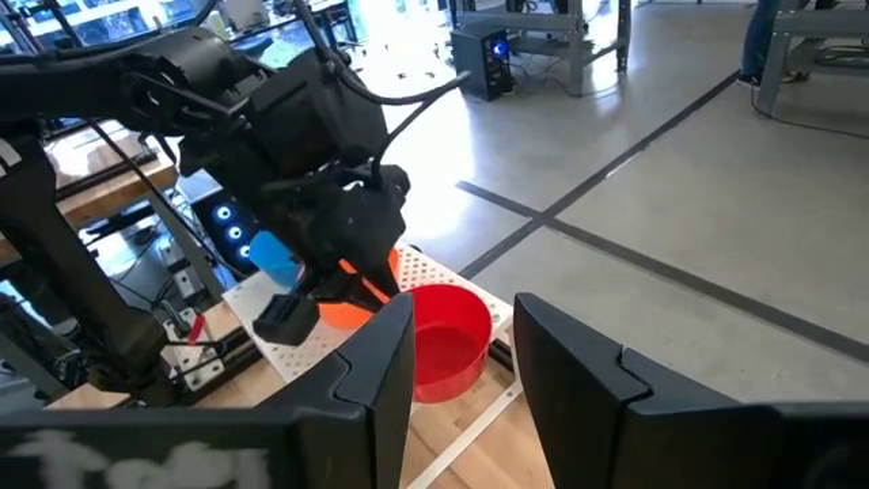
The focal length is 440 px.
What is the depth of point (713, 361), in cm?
140.1
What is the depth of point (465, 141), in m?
3.047
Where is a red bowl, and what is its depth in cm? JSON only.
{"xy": [451, 313], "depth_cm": 44.4}
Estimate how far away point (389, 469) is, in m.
0.073
